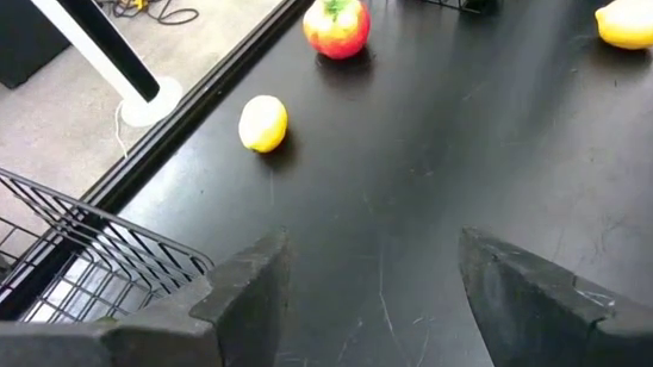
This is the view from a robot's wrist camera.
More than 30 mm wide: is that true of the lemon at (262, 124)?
yep

